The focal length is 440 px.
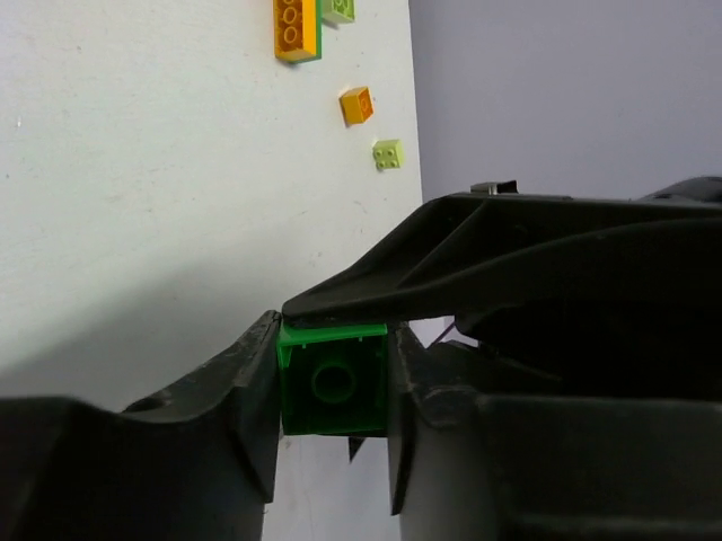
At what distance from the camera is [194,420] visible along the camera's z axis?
0.06m

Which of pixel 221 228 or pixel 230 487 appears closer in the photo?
pixel 230 487

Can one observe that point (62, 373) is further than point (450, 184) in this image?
No

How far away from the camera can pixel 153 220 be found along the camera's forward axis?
292 millimetres

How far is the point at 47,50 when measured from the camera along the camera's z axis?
0.23 metres

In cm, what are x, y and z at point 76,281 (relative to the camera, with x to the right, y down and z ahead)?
(-15.7, 0.4, 24.8)

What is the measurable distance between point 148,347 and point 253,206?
145 millimetres

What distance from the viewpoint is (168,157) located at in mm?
299

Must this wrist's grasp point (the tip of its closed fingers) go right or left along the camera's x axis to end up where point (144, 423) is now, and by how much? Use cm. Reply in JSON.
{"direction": "left", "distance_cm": 1.6}

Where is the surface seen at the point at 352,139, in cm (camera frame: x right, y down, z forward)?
(0.0, -16.0, 52.3)

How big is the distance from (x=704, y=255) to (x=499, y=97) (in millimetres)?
676

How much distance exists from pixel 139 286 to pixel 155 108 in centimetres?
11.7

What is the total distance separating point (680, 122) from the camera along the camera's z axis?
0.61 metres

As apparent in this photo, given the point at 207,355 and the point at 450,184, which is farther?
the point at 450,184

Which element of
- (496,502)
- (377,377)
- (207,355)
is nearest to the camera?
(496,502)

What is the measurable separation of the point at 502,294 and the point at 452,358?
0.05 meters

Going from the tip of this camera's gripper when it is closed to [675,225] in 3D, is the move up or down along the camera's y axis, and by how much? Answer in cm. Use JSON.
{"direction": "up", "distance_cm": 2.8}

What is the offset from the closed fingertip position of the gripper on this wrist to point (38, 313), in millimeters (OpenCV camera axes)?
(-161, 4, 83)

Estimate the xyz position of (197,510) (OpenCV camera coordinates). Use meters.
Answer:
(-0.024, 0.036, 0.067)

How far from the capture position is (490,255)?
0.15 metres

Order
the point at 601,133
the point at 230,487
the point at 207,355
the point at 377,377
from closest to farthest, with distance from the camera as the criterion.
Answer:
the point at 230,487, the point at 377,377, the point at 207,355, the point at 601,133

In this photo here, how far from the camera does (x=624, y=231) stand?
109 millimetres

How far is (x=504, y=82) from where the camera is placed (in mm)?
687

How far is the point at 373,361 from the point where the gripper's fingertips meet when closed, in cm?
2.5

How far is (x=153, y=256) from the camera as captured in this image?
0.962 feet

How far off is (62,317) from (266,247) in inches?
7.12

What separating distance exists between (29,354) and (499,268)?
240mm
